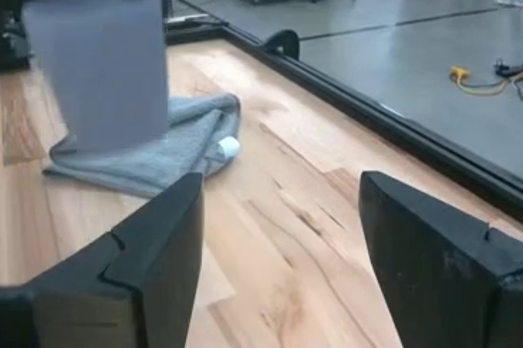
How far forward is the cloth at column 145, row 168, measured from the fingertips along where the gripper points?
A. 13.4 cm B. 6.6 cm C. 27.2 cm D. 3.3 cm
C
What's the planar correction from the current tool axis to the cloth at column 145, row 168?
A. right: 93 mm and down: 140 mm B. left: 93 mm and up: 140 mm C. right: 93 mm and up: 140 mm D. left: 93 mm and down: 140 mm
D
